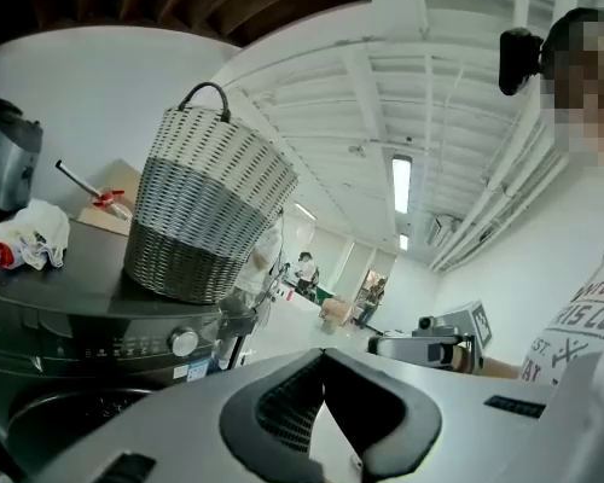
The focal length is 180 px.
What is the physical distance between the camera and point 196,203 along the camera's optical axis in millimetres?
357

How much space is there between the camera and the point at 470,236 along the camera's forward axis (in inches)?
75.63

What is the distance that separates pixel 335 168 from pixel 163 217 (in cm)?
295.2

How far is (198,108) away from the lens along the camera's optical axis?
31.5cm

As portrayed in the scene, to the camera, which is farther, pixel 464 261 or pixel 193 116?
pixel 464 261

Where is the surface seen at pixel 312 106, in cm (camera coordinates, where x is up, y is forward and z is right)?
(153.7, 185.7, 9.1)

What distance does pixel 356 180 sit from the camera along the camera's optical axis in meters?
2.913

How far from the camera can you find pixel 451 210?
85.96 inches

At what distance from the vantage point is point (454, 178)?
163.8cm

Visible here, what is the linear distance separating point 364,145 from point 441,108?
2.763ft

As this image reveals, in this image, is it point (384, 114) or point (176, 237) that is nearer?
point (176, 237)

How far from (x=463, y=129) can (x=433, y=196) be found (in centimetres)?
120.5

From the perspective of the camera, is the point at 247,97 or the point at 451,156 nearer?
the point at 451,156

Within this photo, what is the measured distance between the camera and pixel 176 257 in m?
0.366

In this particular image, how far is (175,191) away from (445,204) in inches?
115.88

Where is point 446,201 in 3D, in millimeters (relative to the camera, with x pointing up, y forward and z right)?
(605, 2073, 1959)

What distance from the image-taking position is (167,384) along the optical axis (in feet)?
0.983
